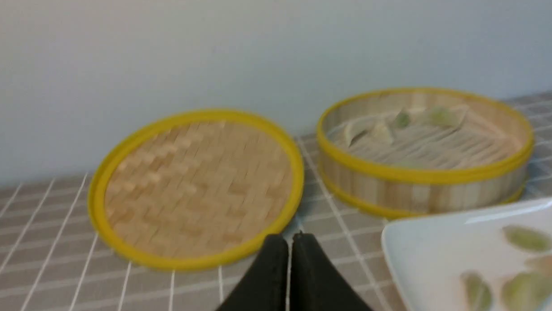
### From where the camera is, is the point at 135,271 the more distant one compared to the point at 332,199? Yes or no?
no

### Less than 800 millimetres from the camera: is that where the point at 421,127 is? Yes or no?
yes

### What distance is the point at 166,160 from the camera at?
554 millimetres

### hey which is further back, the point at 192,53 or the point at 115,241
the point at 192,53

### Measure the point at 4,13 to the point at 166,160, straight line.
269 millimetres

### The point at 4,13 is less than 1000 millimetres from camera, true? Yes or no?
yes

